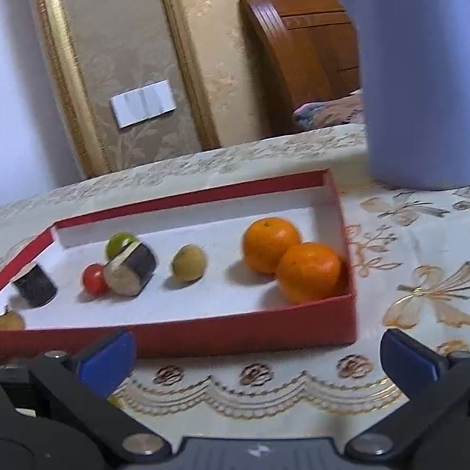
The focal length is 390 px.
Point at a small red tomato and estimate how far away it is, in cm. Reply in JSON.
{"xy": [95, 284], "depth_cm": 30.8}
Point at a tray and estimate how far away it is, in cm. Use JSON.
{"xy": [229, 291], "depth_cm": 27.8}
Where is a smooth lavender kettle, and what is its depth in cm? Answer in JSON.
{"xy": [433, 104], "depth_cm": 32.5}
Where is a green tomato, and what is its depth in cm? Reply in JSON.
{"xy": [118, 241], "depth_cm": 33.4}
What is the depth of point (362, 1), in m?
0.323
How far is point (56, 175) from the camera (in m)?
1.008
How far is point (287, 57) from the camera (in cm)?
116.9
